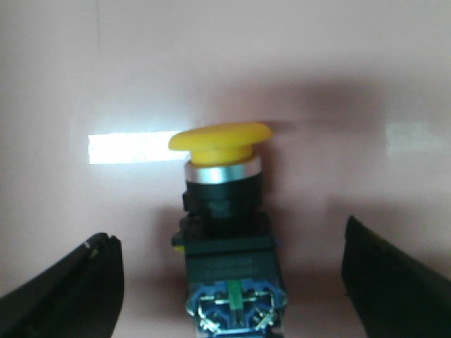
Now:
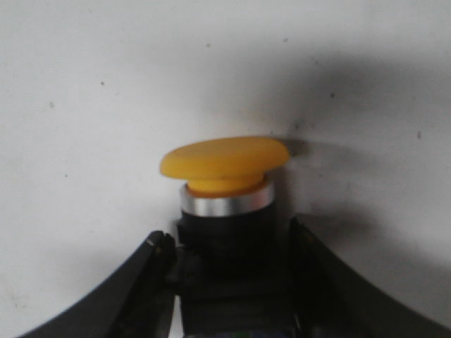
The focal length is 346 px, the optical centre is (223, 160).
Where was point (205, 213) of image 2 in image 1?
moved
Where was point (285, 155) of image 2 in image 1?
moved
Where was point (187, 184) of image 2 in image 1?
moved
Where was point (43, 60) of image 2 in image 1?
out of view
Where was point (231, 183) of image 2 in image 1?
moved
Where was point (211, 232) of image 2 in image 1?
moved
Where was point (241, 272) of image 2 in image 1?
moved
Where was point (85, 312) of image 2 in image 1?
on the gripper
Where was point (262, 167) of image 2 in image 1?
moved
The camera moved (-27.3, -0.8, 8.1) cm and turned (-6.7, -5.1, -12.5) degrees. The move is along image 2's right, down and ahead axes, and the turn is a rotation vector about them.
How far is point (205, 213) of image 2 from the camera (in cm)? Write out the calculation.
Same point in image 1: it moved, so can't triangulate
Estimated depth ≈ 9.6 cm
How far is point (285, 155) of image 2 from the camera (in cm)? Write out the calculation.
Same point in image 1: it moved, so can't triangulate
Estimated depth ≈ 10.0 cm
